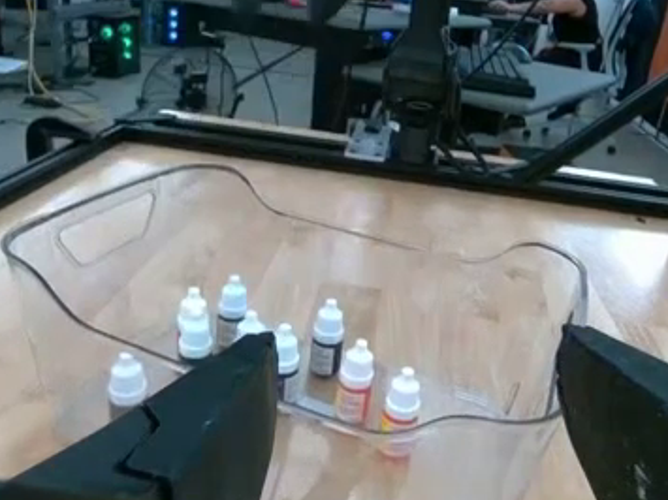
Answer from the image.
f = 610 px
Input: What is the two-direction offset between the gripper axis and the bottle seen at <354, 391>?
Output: Left by 1.2 cm and down by 13.9 cm
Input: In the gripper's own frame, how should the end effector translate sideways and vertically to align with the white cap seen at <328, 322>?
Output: Left by 2.8 cm and down by 12.0 cm
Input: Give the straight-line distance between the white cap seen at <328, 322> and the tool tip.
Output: 26.5 cm
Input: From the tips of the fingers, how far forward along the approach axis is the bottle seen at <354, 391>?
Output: 19.1 cm
